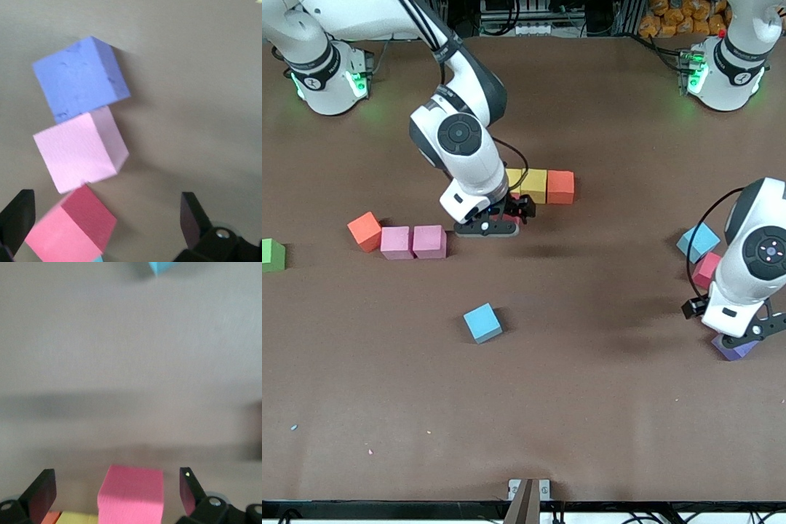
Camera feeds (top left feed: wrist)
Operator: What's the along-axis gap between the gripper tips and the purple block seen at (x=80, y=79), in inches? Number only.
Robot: 2.2
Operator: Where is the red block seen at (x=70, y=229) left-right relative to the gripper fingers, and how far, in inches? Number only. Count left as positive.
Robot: +1.6
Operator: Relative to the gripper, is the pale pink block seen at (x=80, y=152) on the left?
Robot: yes
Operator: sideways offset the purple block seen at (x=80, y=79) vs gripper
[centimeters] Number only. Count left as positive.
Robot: +2.7
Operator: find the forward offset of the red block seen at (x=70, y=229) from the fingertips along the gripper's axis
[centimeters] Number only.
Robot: 6.7
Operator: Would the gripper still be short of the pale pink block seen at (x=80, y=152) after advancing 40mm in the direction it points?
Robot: yes
